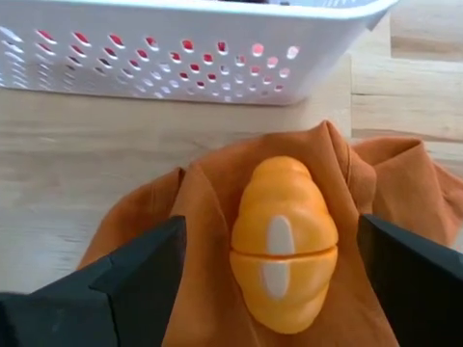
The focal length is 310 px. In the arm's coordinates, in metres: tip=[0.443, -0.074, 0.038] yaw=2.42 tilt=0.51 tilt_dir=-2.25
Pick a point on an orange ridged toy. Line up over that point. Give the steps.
Orange ridged toy: pixel (284, 245)
Spot straight below the gripper: (276, 226)
Offset right in the image ≈ 0.003 m
Offset up in the image ≈ -0.007 m
Image right, in the arm's axes = (cos(yaw), sin(yaw)) = (cos(2.42), sin(2.42)) = (-0.751, 0.661)
Image up, in the arm's axes = (-sin(yaw), cos(yaw)) = (-0.661, -0.751)
Move = offset right × image right + offset up × image up = 0.003 × (-0.751, 0.661) + (-0.007) × (-0.661, -0.751) = (0.002, 0.007) m
New position = tip + move = (0.443, -0.074) + (0.002, 0.007) = (0.445, -0.067) m
Length of the move = √(0.002² + 0.007²) = 0.007 m
Lined up to begin with (within 0.02 m)? 0.007 < 0.02, so yes
